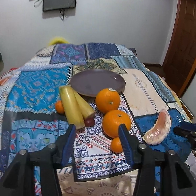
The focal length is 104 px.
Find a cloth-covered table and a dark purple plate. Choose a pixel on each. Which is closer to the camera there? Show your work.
Cloth-covered table: at (38, 86), depth: about 32.0 cm
Dark purple plate: at (97, 83), depth: about 36.6 cm
Comparison: 32.0 < 36.6
Answer: cloth-covered table
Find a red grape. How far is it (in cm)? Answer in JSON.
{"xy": [89, 122], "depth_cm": 24.5}
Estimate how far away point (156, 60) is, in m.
1.88
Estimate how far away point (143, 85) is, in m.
0.39
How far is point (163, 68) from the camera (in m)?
1.86
